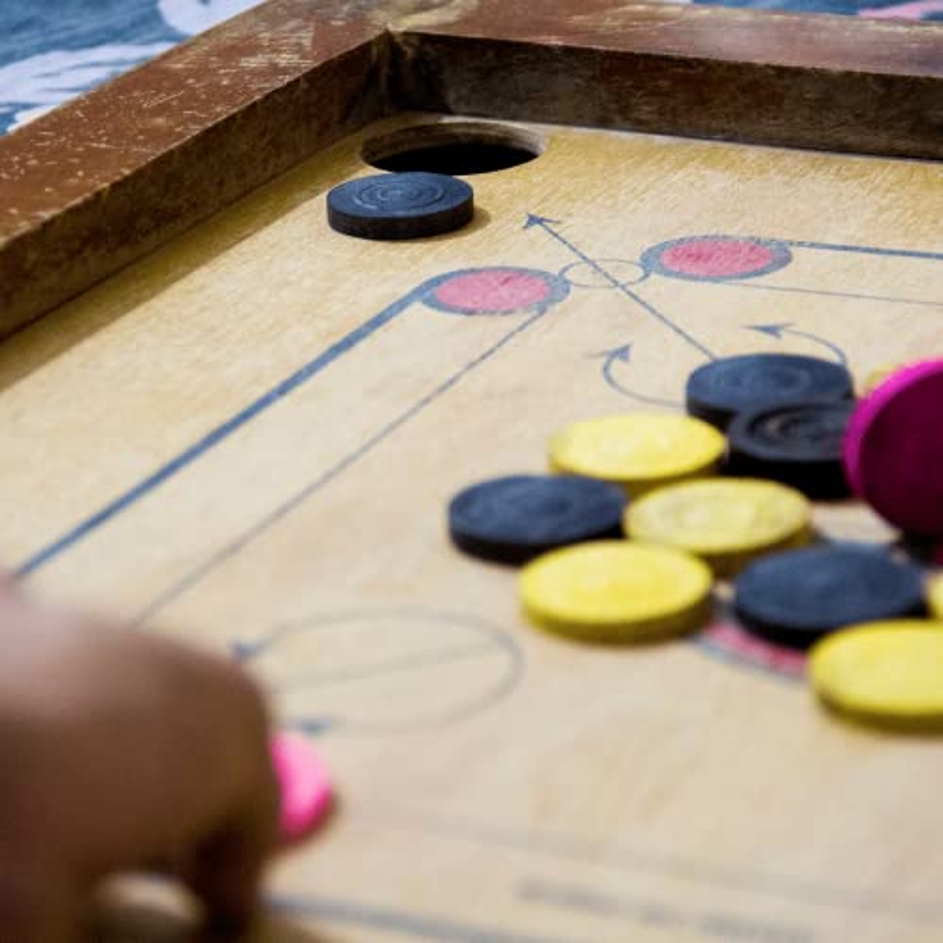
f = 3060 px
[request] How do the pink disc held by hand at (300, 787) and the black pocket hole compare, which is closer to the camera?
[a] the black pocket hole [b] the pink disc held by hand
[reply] b
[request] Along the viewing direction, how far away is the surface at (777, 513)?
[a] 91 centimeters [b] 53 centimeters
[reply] b
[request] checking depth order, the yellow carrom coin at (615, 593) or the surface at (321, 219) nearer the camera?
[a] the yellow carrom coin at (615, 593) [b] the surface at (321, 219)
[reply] a
